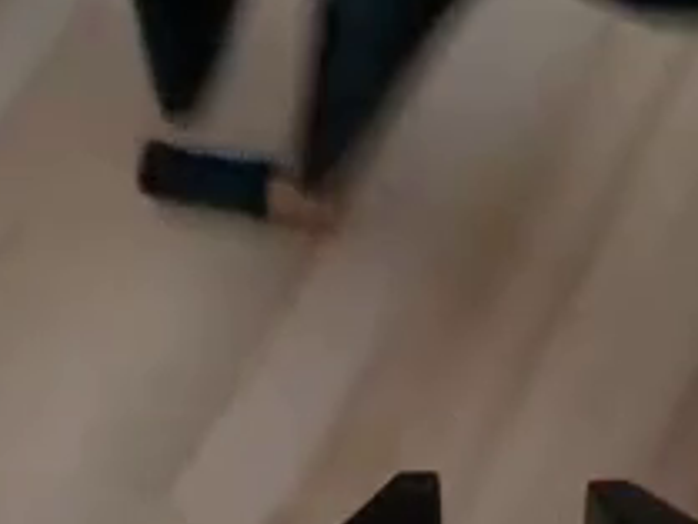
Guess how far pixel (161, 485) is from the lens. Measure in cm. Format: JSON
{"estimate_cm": 23.8}

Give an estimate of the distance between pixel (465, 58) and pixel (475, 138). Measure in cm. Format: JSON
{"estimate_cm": 2.3}

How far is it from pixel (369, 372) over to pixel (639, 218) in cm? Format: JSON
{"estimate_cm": 7.4}

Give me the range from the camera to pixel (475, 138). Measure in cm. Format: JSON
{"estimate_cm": 26.7}

